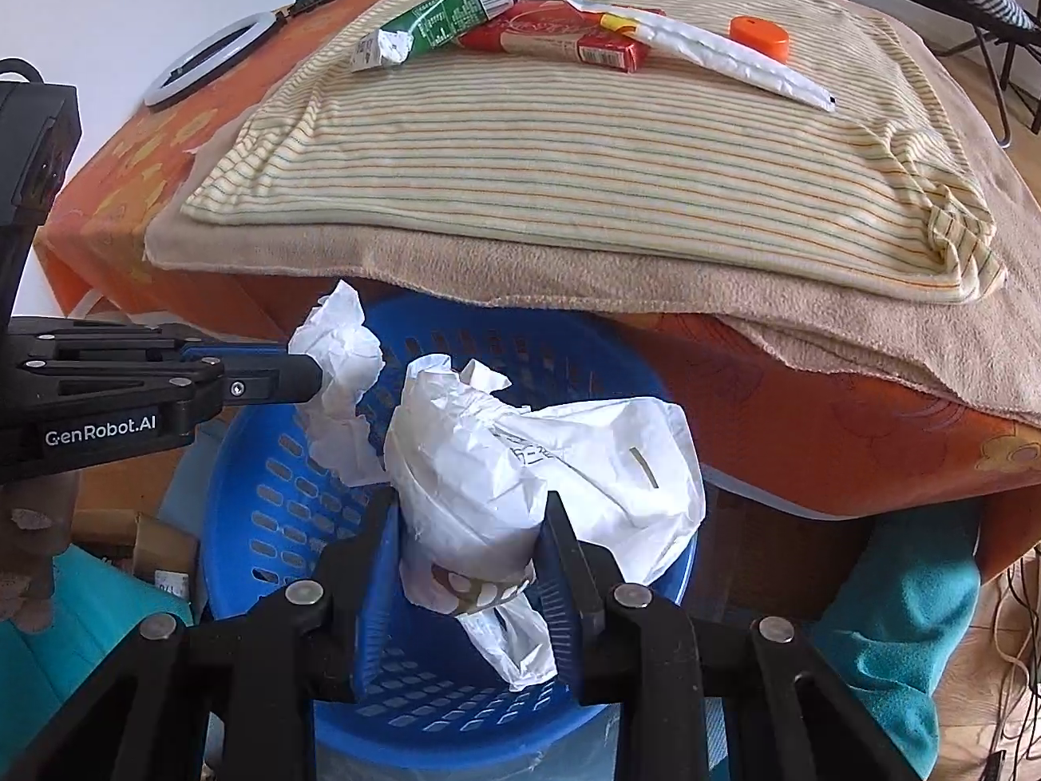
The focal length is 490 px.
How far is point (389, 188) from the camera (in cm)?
24.8
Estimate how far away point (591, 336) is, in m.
0.238
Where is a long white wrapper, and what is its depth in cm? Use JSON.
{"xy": [720, 49], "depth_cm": 22.4}
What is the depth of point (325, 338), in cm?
19.4
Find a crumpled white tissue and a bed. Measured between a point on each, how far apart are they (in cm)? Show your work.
Crumpled white tissue: pixel (342, 352), depth ≈ 19.4 cm
Bed: pixel (696, 263), depth ≈ 17.8 cm
Difference in the image plane ≈ 14.7 cm
Depth difference = 19.4 - 17.8 = 1.6 cm
Distance = √(difference in the image plane² + depth difference²) = √(14.7² + 1.6²) = 14.8 cm
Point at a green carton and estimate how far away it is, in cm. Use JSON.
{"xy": [441, 21], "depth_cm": 28.3}
